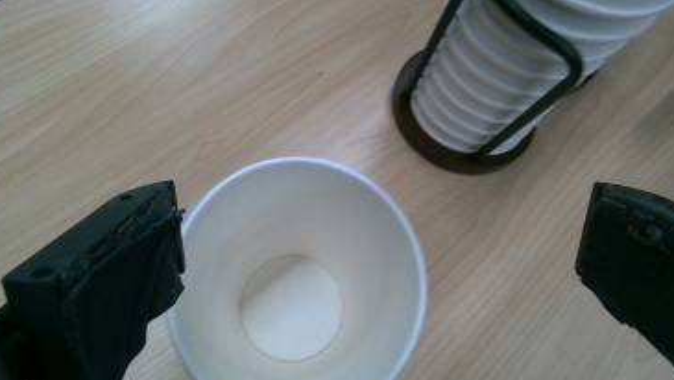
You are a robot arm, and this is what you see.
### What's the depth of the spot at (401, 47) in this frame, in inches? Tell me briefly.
From the viewpoint of this photo, the spot at (401, 47) is 13in away.

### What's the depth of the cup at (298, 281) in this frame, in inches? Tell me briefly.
From the viewpoint of this photo, the cup at (298, 281) is 9in away.

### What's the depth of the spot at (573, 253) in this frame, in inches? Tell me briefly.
From the viewpoint of this photo, the spot at (573, 253) is 11in away.

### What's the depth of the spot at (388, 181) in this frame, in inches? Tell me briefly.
From the viewpoint of this photo, the spot at (388, 181) is 11in away.

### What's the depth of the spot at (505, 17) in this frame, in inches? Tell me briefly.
From the viewpoint of this photo, the spot at (505, 17) is 7in away.

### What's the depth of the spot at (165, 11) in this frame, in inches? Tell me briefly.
From the viewpoint of this photo, the spot at (165, 11) is 12in away.

